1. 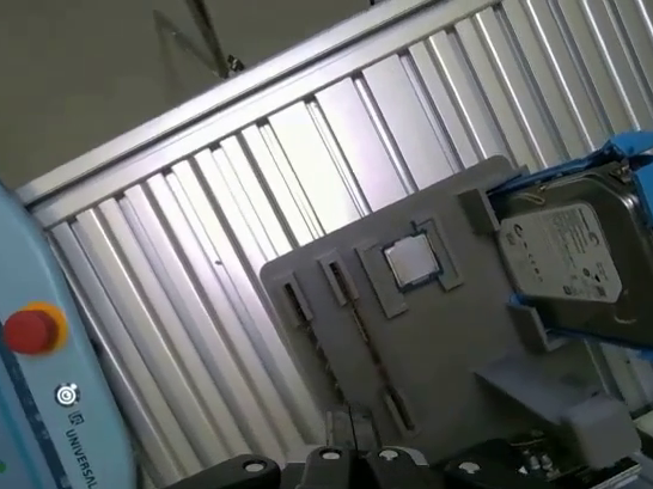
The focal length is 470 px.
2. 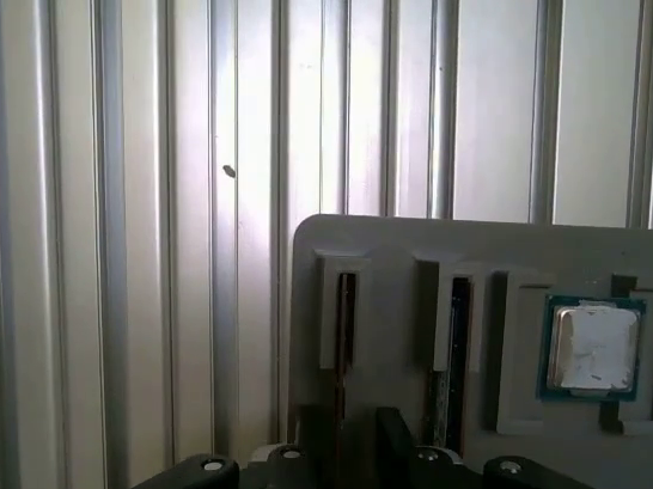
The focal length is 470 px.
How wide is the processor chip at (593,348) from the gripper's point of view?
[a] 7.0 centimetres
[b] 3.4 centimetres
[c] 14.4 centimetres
[b]

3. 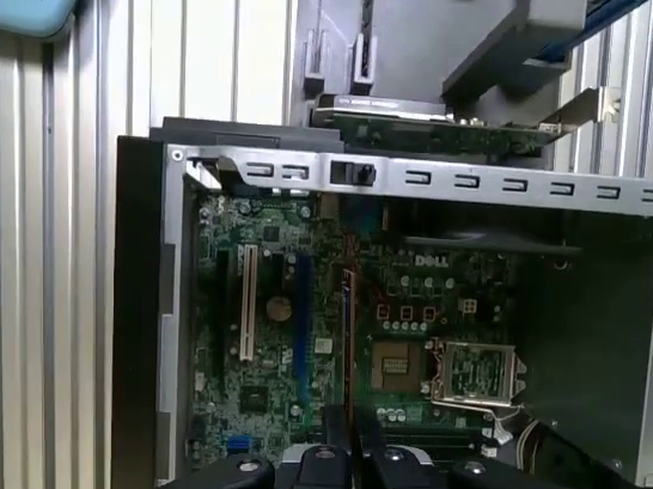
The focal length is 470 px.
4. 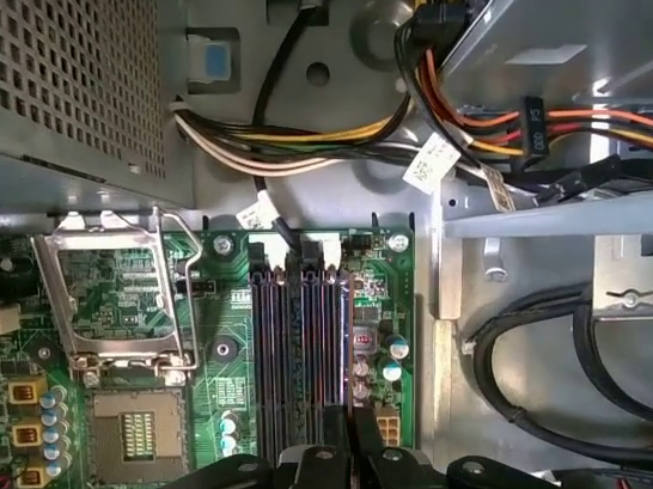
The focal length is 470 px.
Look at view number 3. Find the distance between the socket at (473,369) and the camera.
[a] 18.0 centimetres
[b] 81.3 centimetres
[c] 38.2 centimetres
[c]

